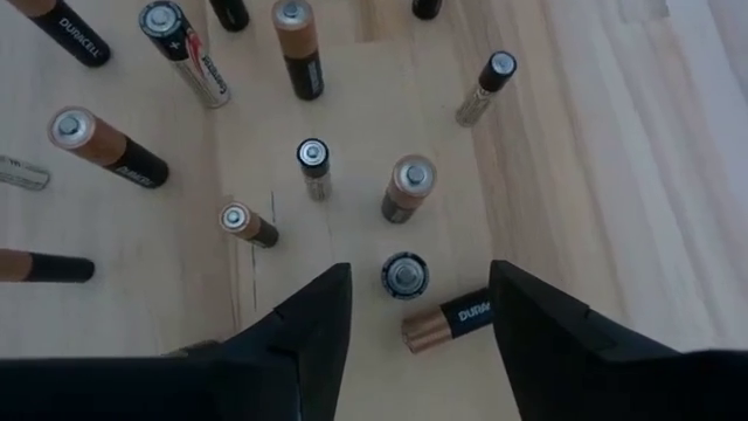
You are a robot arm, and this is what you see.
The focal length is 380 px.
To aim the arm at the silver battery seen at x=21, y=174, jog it 149 mm left and 18 mm up.
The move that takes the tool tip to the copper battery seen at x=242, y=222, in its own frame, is 52 mm left, 12 mm up and 12 mm forward.
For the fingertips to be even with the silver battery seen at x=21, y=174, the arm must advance 47 mm.
